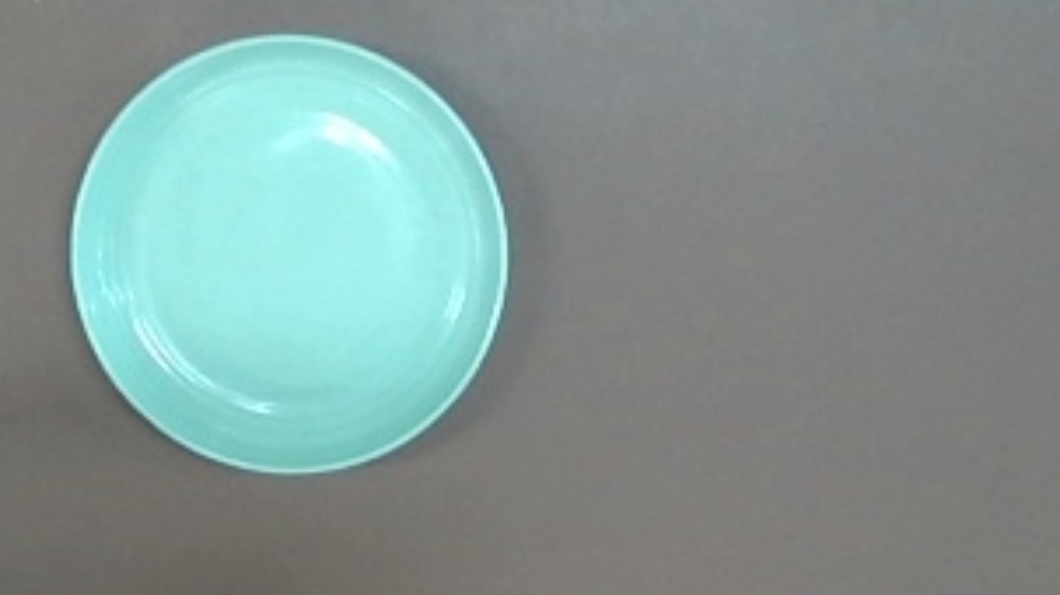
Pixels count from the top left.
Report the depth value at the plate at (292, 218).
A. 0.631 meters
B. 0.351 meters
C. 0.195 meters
A. 0.631 meters
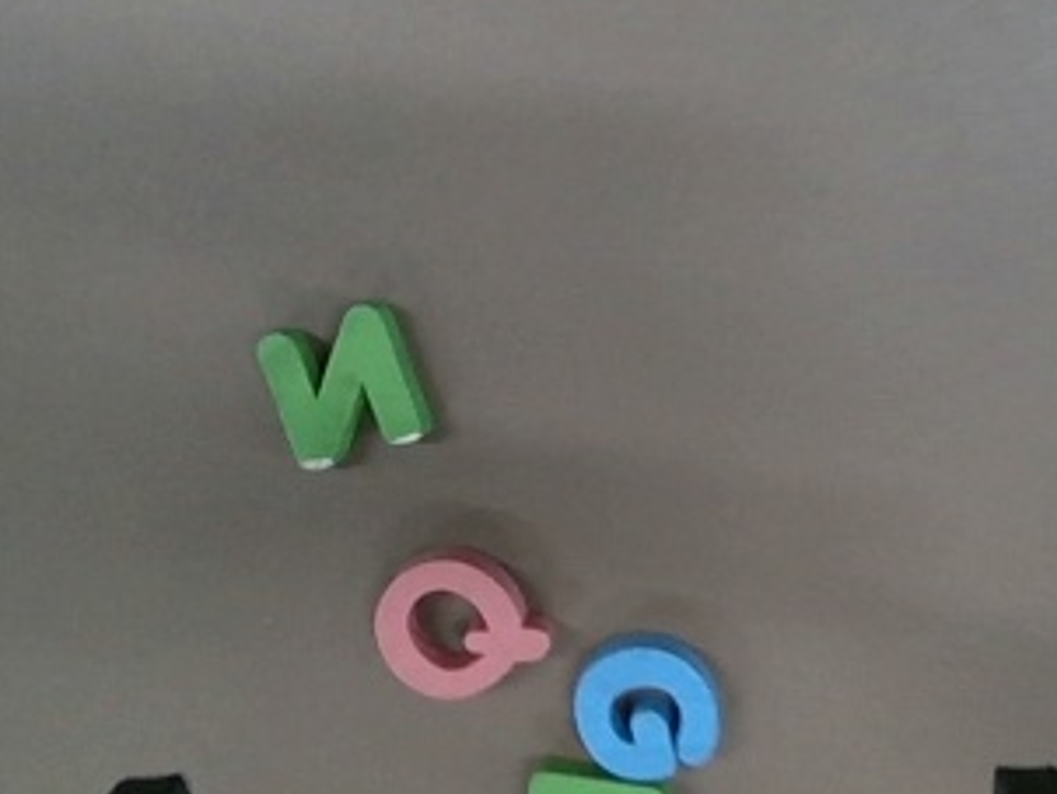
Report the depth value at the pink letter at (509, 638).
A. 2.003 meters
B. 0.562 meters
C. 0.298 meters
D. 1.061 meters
C. 0.298 meters
